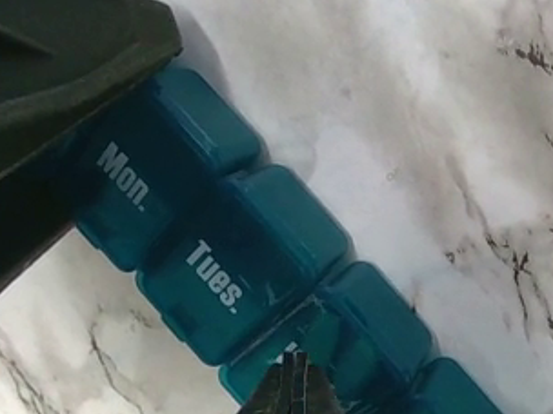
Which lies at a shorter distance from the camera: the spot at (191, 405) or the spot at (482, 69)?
The spot at (482, 69).
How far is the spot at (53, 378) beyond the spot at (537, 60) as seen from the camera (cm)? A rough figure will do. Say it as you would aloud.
Nine centimetres.
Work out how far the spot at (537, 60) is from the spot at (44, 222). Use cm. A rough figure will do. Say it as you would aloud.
Ten centimetres.
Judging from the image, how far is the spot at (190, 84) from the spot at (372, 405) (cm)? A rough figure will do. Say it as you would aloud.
Eight centimetres.
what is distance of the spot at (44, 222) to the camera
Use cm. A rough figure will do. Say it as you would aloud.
Fifteen centimetres.
